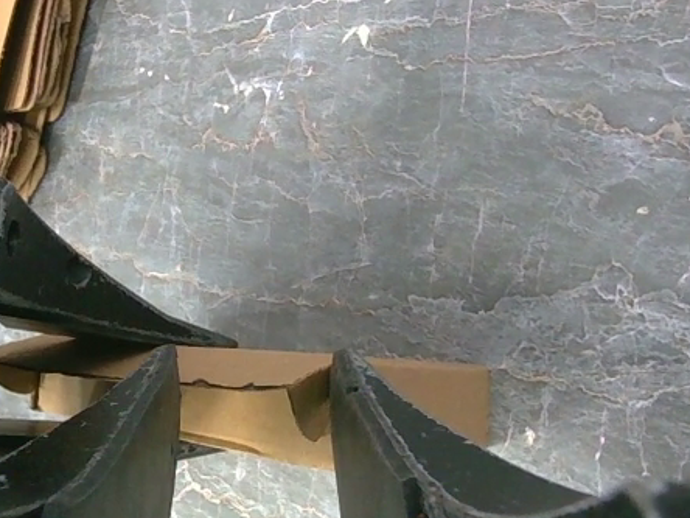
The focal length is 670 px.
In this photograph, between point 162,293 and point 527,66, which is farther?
point 162,293

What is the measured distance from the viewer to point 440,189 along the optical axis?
0.238 meters

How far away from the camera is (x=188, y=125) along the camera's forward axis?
0.311 metres

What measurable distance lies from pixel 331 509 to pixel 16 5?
30.4 centimetres

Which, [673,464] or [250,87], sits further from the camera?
[250,87]

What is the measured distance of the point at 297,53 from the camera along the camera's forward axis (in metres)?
0.280

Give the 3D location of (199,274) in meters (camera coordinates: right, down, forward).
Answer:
(-0.066, 0.007, 0.297)

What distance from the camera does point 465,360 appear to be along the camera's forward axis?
226 millimetres

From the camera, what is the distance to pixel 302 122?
27.4cm

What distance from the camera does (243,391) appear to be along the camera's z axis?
0.525 feet

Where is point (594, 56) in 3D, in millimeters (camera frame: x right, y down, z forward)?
(75, -61, 217)

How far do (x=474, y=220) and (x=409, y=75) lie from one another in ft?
0.198

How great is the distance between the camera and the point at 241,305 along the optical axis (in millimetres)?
281

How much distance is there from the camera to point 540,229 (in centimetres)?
21.9

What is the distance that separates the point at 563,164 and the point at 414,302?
65 millimetres

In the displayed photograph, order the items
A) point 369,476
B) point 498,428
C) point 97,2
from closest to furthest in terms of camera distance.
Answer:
point 369,476 → point 498,428 → point 97,2

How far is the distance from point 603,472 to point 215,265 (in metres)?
0.170

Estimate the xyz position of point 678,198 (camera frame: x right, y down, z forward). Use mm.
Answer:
(91, -17, 200)

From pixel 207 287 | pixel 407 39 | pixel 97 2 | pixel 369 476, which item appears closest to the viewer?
pixel 369 476

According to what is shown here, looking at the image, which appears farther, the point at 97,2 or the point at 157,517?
the point at 97,2

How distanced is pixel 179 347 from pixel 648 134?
14.7 centimetres

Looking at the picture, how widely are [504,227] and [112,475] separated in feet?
0.560

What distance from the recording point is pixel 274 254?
27.4 centimetres
